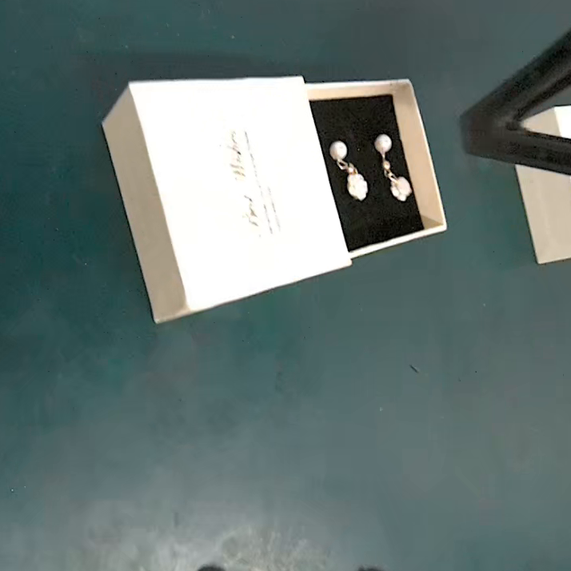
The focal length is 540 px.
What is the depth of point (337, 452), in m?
0.254
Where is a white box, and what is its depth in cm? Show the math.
Pixel: (222, 162)
Edge pixels: (250, 79), (303, 278)
Apparent size = √((303 − 250)² + (278 − 79)²) = 206 px
Physical size ≈ 7.6 cm
Distance from the camera = focal length × physical size ÷ apparent size = 540 × 7.6 ÷ 206 = 19.9 cm
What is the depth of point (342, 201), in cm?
24.7
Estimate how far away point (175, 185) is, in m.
0.188
